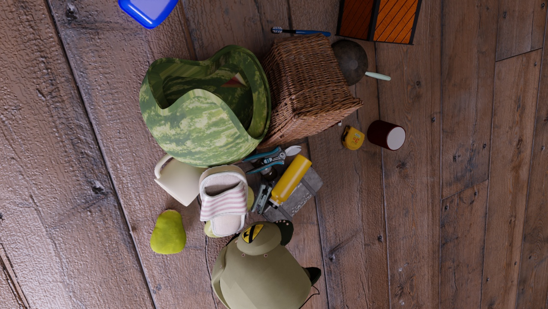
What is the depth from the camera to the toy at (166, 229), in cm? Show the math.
Opposite edges: (167, 209), (167, 254)
Physical size across the view ≈ 10.7 cm
Apparent size = 254 − 209 = 45 px
Focal length ≈ 390 px
Distance = focal length × physical size / apparent size = 390 × 10.7 / 45 = 92.7 cm
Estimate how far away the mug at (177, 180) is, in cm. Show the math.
Opposite edges: (154, 172), (198, 188)
Physical size across the view ≈ 10.7 cm
Apparent size = √((198 − 154)² + (188 − 172)²) = 47 px
Distance = focal length × physical size / apparent size = 390 × 10.7 / 47 = 88.8 cm
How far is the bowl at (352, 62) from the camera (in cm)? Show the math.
Opposite edges: (341, 39), (358, 81)
Physical size across the view ≈ 11.8 cm
Apparent size = √((358 − 341)² + (81 − 39)²) = 45 px
Distance = focal length × physical size / apparent size = 390 × 11.8 / 45 = 102.3 cm
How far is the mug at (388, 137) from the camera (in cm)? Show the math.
Opposite edges: (367, 129), (404, 141)
Physical size across the view ≈ 11.3 cm
Apparent size = √((404 − 367)² + (141 − 129)²) = 39 px
Distance = focal length × physical size / apparent size = 390 × 11.3 / 39 = 113.0 cm
